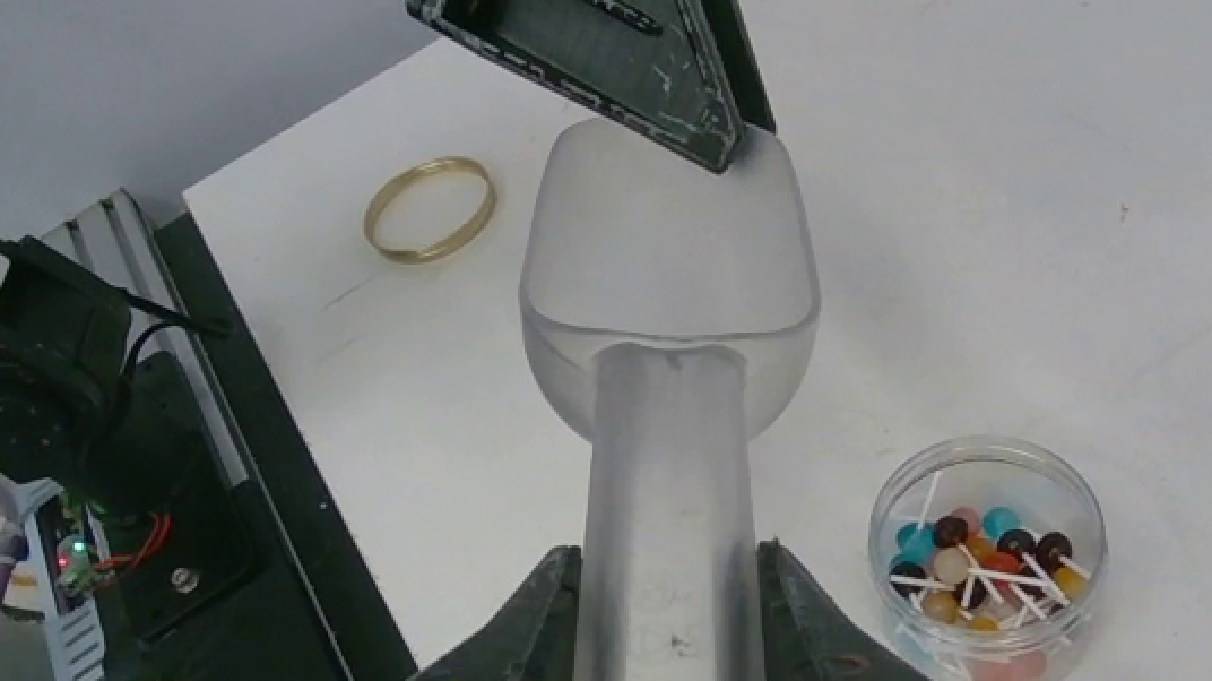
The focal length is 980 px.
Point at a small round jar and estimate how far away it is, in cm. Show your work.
Location: (996, 654)
Opposite edges: (873, 569), (1106, 569)
Span in pixels = 1106 - 873 = 233 px
True span ≈ 9.1 cm
Depth = focal length * true span / span in pixels = 980 * 9.1 / 233 = 38.3 cm
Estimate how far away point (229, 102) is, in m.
0.737
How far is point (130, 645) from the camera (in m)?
0.487
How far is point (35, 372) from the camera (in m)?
0.436
